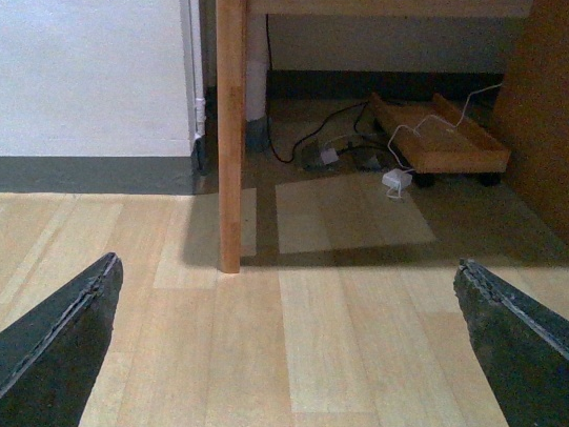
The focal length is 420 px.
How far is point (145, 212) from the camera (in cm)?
99.0
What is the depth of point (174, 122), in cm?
107.9
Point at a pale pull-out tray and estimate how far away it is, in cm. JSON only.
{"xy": [444, 148], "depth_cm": 117.5}
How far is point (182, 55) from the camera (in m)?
0.980
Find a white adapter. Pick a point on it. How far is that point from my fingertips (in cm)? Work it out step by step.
Where the fingertips would meet: pixel (287, 272), depth ≈ 10.2 cm
White adapter: pixel (397, 180), depth ≈ 111.8 cm
Forward = object depth − fingertip depth = 111.8 − 10.2 = 101.6 cm
Right of the fingertips ≈ 38.0 cm
Down from the fingertips ≈ -3.0 cm
Straight-line distance = √(forward² + right² + down²) = √(101.6² + 38.0² + (-3.0)²) = 108.5 cm
